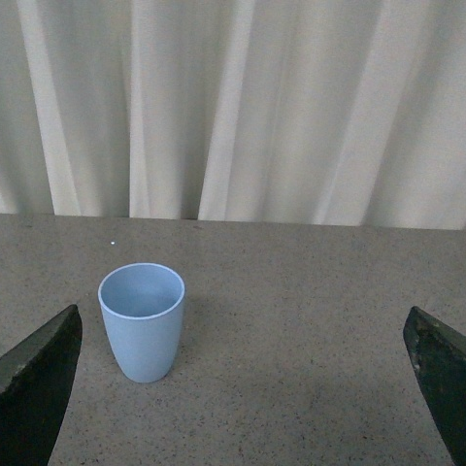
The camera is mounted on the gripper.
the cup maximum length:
11.7 cm
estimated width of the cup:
7.1 cm
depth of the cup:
32.6 cm
